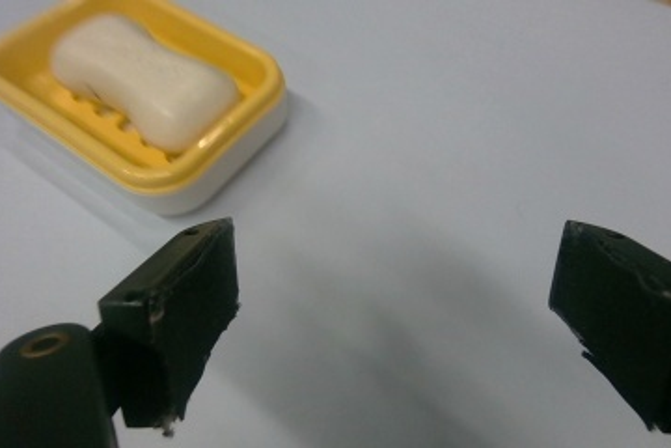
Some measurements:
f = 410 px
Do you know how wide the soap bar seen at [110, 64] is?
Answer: Side to side, the width of the soap bar seen at [110, 64] is about 3.7 cm.
